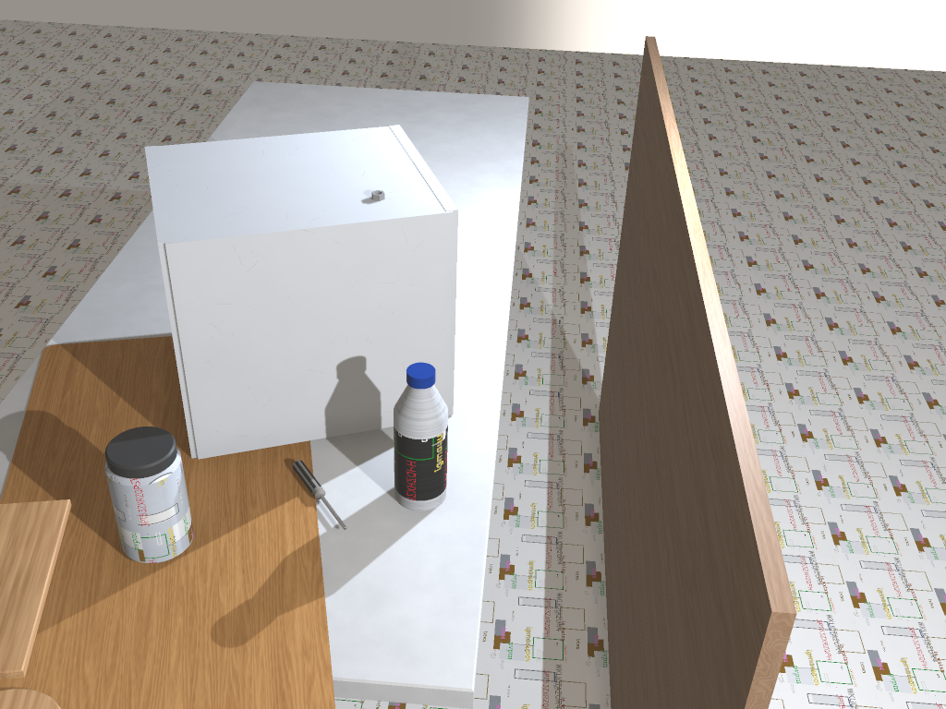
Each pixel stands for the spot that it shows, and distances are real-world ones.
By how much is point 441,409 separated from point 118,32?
5011mm

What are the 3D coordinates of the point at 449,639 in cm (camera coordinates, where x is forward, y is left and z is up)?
(96.9, 2.2, -27.2)

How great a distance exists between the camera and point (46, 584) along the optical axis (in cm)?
75.4

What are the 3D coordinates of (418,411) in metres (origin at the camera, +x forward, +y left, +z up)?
(1.049, 0.056, -0.059)

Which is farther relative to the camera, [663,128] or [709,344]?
[663,128]

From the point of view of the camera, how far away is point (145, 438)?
1000 mm

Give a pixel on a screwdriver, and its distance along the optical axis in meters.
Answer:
(314,486), 1.121 meters

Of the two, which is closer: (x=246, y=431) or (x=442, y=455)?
(x=442, y=455)

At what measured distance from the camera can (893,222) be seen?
374.1 cm

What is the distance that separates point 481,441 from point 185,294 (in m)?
0.389

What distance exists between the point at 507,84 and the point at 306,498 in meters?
4.050

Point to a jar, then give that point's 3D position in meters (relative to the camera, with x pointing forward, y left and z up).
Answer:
(149, 494), at (0.980, 0.312, -0.135)

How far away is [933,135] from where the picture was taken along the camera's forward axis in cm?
449.9

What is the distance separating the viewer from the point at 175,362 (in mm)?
1336

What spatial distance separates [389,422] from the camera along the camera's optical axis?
4.040 feet

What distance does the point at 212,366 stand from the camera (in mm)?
1113

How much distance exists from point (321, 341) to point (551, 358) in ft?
5.989

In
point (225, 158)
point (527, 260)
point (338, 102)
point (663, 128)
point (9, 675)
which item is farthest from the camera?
point (527, 260)

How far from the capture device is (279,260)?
1.069 m
